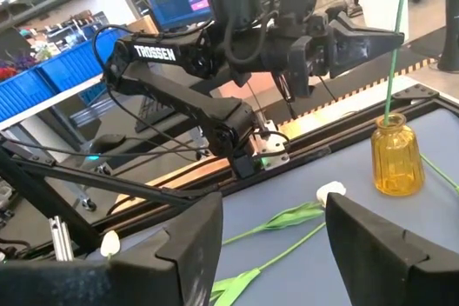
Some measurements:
Moving your eyes downward from the top of the picture, which do you hit first: the yellow vase at pixel (398, 173) or the stem at pixel (300, 242)?
the yellow vase
Suppose a sheet of paper hides the photo's left half. Would most of the stem at pixel (300, 242) be hidden?
no
To push the yellow vase at pixel (398, 173) toward the stem at pixel (300, 242), which side of the yellow vase at pixel (398, 173) does my hand go on, right or left, from the camera's view?
right
